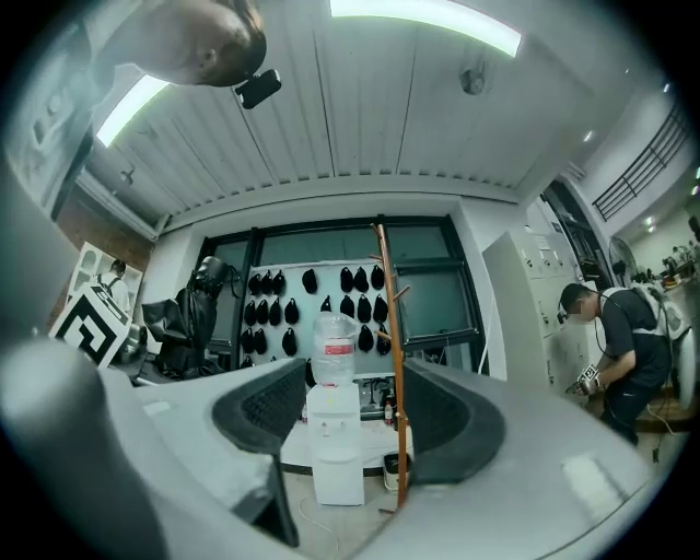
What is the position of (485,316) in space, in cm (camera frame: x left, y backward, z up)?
(-135.1, -136.2, -38.2)

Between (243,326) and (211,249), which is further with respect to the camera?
(211,249)

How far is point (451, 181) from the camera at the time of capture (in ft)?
5.539

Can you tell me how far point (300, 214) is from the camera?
188.1cm

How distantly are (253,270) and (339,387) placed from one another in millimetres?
1638

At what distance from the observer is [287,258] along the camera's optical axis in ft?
6.402

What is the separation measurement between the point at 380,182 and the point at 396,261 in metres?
0.934

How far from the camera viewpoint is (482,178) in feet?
5.294

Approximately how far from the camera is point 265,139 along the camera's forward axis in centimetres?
117.8

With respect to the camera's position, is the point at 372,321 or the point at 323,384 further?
the point at 372,321

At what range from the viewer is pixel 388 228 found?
2010 millimetres

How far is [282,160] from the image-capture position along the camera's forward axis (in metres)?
1.433

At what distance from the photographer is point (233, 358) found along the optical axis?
1417mm

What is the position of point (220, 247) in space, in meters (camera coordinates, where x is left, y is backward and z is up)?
(1.964, -2.098, 0.467)

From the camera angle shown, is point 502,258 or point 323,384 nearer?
point 323,384

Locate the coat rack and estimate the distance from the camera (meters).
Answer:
(396, 371), 0.602 meters

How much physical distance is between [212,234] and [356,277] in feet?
7.277

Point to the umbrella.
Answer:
(196,314)

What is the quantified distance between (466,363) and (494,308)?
2.272 feet
